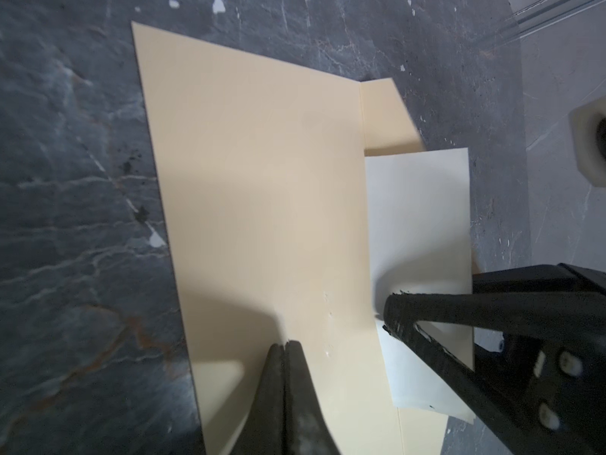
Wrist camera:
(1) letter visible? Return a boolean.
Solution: True
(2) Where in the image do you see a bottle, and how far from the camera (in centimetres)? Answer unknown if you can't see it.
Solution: unknown
